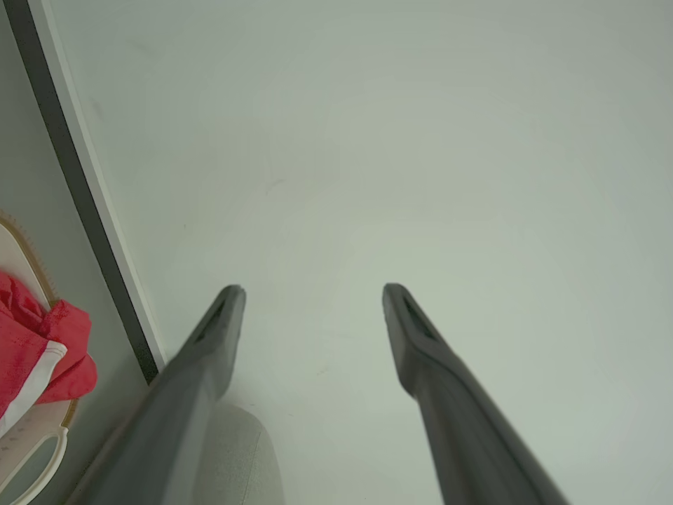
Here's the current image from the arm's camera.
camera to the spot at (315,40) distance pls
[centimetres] 47.5
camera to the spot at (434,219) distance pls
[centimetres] 59.4
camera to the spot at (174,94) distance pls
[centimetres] 50.2
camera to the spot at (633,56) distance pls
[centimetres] 47.6
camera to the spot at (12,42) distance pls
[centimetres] 45.4
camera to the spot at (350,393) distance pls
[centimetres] 79.0
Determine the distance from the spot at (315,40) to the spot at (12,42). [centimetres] 44.8
